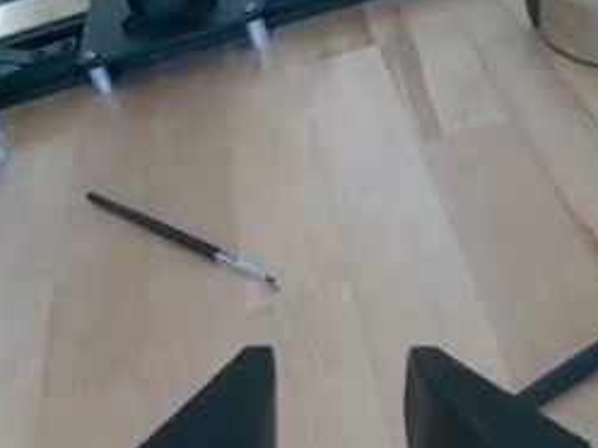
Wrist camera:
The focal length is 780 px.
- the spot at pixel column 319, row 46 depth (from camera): 0.494 meters
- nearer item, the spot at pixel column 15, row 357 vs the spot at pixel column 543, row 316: the spot at pixel column 543, row 316
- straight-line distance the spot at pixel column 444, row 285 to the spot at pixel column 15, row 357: 0.194 meters
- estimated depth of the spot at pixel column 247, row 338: 0.321 meters
